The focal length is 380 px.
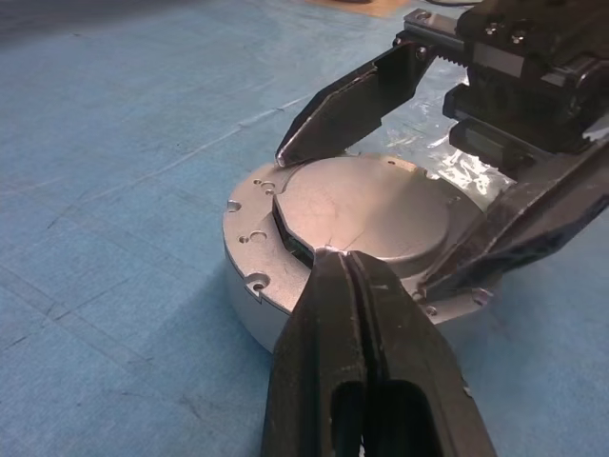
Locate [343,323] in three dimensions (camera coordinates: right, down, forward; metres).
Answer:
(0.007, 0.017, 0.067)

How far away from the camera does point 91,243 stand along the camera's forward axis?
0.515ft

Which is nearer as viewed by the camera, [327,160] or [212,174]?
[327,160]

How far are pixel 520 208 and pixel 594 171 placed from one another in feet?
0.083

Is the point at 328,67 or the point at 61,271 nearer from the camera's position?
the point at 61,271

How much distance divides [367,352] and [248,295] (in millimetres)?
54

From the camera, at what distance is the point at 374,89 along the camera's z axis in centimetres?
14.9

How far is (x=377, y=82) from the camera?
0.149 meters

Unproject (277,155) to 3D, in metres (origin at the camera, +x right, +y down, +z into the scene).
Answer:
(-0.011, -0.028, 0.142)

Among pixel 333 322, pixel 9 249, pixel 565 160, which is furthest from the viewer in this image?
pixel 9 249

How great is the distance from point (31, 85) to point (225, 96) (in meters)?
0.140

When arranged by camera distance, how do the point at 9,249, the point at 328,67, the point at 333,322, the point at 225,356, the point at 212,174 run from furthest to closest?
the point at 328,67, the point at 212,174, the point at 9,249, the point at 225,356, the point at 333,322

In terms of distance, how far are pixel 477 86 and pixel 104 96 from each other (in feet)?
0.806

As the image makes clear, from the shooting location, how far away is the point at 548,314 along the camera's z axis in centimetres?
15.6

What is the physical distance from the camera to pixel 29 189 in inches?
7.10

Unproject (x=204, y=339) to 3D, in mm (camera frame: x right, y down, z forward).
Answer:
(-35, 38, 129)

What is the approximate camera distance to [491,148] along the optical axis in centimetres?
14.2

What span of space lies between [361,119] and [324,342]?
0.364 feet

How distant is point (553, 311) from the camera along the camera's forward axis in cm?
15.7

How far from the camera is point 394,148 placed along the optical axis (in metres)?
0.246

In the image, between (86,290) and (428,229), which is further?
(86,290)

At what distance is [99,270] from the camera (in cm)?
14.6

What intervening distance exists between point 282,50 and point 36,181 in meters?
0.268
